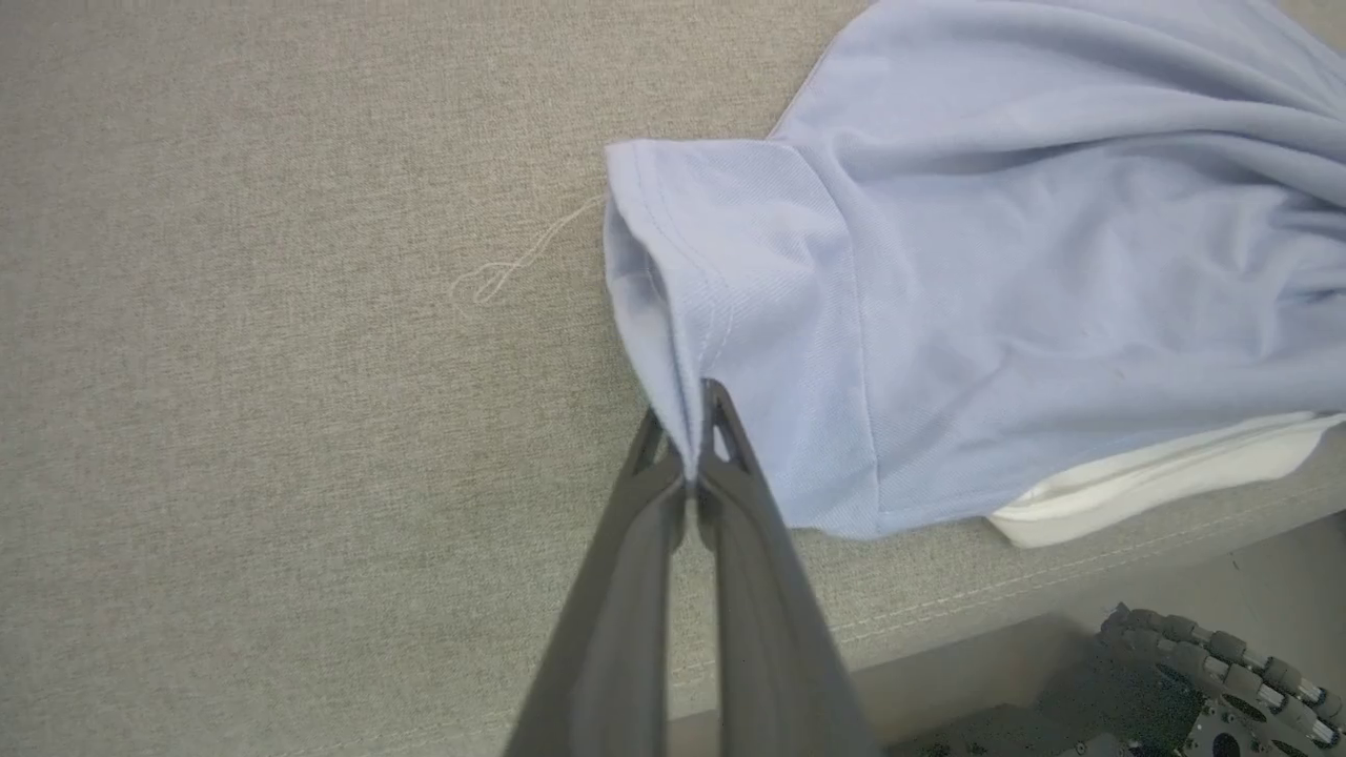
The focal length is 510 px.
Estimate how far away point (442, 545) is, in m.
0.172
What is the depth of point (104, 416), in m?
0.167
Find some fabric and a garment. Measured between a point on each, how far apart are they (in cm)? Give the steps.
Fabric: pixel (1077, 497), depth ≈ 19.0 cm
Garment: pixel (997, 280), depth ≈ 19.9 cm
Offset in the image plane ≈ 8.8 cm
Depth offset = 19.9 - 19.0 = 0.9 cm
Total distance = sqrt(offset in the image plane^2 + depth offset^2) = sqrt(8.8^2 + 0.9^2) = 8.8 cm
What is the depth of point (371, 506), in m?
0.171
